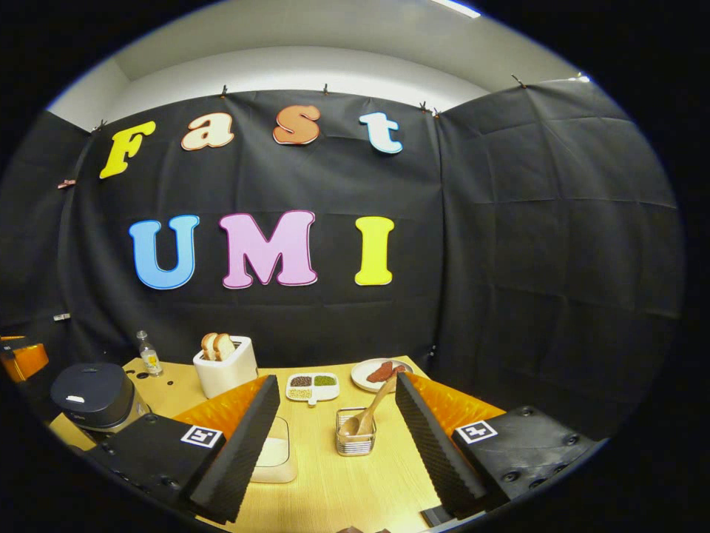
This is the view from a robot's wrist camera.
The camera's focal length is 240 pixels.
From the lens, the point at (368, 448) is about 33.0 centimetres away.
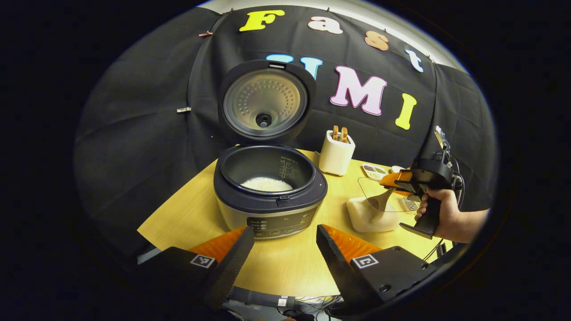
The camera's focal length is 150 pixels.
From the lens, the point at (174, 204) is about 31.2 centimetres away.
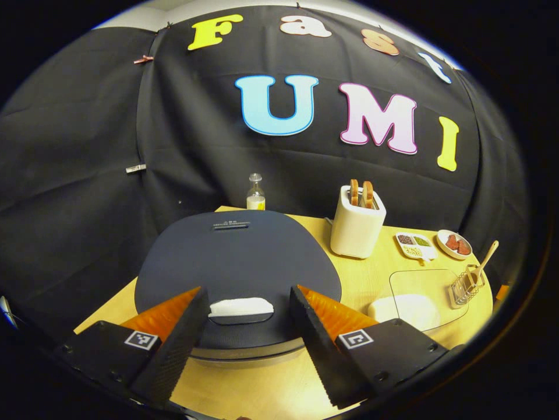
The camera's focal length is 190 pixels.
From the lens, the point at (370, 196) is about 45.6 centimetres away.
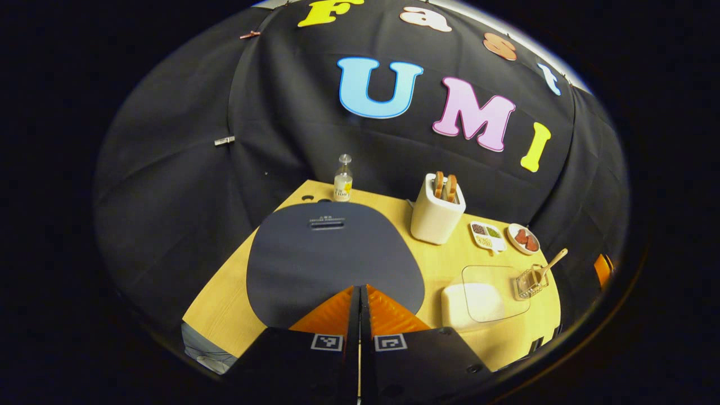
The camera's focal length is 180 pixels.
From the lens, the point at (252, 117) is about 59.2 centimetres away.
